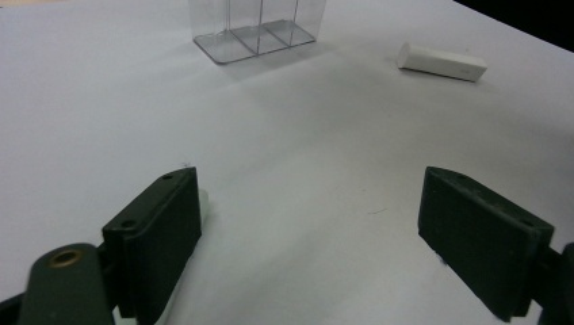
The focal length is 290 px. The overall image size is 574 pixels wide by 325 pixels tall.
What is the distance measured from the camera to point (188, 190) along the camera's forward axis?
88 millimetres

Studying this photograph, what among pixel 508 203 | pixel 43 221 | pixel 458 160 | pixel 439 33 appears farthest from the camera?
pixel 439 33

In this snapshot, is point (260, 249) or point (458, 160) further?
point (458, 160)

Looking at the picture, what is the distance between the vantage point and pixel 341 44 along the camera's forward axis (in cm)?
34.0

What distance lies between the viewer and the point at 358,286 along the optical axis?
0.515 feet

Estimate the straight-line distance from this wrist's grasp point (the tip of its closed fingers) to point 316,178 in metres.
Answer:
0.090

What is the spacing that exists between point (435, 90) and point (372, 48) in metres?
0.090

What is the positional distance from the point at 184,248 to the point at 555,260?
9.0cm

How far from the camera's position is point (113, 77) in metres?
0.242

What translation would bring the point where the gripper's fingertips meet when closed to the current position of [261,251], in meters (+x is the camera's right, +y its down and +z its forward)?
(-0.023, 0.041, 0.049)

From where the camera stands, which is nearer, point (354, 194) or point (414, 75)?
point (354, 194)

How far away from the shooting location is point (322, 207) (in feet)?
0.614

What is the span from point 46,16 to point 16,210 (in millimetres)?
233

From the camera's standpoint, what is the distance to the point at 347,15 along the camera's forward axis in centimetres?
39.8

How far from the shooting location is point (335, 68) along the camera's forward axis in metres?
0.302

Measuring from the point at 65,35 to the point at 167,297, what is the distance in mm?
305

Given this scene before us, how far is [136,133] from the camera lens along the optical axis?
205mm

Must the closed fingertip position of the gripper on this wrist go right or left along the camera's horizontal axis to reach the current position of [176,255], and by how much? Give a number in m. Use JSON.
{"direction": "left", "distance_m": 0.039}

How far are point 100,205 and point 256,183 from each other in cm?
9.1

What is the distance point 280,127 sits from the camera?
231 mm

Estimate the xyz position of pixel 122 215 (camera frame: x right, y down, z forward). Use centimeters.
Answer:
(-3.9, 1.2, 6.9)

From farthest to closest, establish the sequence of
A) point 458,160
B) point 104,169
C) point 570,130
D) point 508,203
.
point 570,130, point 458,160, point 104,169, point 508,203

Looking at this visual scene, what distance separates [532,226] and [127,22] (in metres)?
0.363

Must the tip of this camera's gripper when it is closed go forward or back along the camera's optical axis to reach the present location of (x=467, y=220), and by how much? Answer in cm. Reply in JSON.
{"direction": "back", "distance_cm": 3.6}

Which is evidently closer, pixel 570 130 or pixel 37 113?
pixel 37 113

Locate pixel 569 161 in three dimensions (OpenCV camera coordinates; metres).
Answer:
(0.247, -0.001, 0.256)

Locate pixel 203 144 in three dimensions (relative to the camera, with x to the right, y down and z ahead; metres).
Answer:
(-0.059, -0.013, 0.208)
